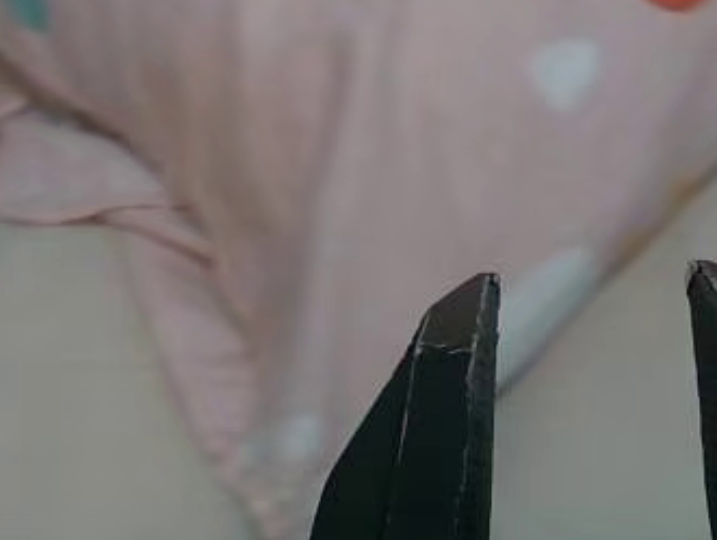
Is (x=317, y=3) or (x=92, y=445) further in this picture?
(x=92, y=445)

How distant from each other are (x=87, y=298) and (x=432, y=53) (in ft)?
0.62

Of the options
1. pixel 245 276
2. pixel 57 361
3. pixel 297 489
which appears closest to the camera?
pixel 297 489

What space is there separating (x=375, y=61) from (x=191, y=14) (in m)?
0.08

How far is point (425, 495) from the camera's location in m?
0.07

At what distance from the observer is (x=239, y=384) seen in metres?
0.33

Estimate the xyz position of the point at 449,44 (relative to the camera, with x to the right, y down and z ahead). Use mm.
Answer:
(30, -75, 287)

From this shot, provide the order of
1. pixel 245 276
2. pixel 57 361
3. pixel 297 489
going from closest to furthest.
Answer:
pixel 297 489, pixel 245 276, pixel 57 361

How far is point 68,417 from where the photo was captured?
0.36 meters

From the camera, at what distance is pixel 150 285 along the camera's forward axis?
377 mm

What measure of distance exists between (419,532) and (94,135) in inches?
14.61

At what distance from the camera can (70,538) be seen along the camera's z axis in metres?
0.34

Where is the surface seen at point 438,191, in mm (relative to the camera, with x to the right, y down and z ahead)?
(26, -25, 277)

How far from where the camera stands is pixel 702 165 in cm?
30.7

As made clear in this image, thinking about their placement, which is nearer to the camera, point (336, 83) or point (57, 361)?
point (336, 83)

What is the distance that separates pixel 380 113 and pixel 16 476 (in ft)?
0.64

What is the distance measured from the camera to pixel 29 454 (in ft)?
1.18

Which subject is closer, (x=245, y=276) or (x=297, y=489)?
(x=297, y=489)

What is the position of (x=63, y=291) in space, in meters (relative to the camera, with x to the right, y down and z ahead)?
(-0.122, 0.008, 0.395)

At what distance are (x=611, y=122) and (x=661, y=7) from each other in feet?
0.15

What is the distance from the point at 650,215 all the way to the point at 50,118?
283 millimetres

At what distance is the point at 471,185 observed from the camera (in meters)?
0.28

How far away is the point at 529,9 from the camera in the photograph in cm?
28.8
